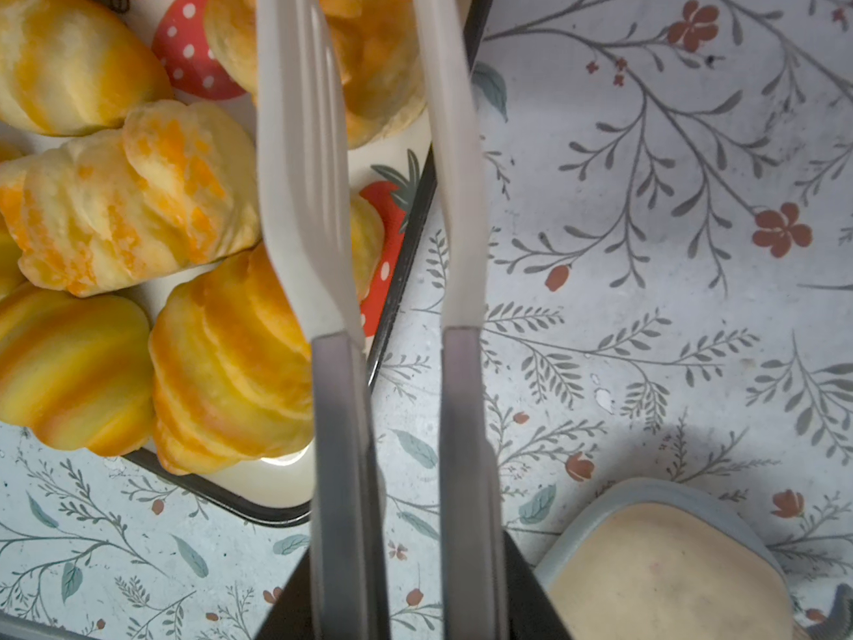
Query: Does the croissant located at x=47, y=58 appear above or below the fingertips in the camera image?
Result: above
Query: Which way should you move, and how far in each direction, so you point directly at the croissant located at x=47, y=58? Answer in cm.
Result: 14.5cm left and 9.3cm up
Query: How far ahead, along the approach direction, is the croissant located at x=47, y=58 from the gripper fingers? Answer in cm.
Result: 12.9cm
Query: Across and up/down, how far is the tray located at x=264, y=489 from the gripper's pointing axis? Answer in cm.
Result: 7.7cm left and 8.8cm down
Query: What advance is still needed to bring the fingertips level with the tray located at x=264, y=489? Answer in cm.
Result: 9.6cm
